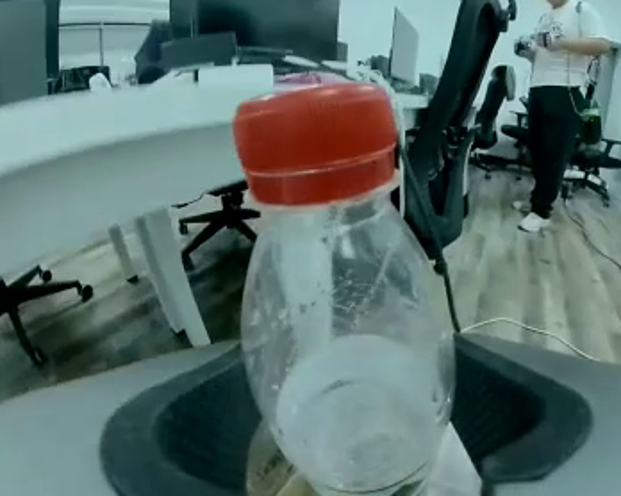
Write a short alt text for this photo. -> Close-up of a capped bottle in an office
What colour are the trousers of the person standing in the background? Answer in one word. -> Black
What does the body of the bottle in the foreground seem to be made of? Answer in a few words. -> Clear plastic
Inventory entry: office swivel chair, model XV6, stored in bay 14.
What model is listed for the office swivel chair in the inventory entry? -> XV6
For this image, determine the depth of the surface at column 571, row 86. Answer in inches. Round it. -> approximately 38in
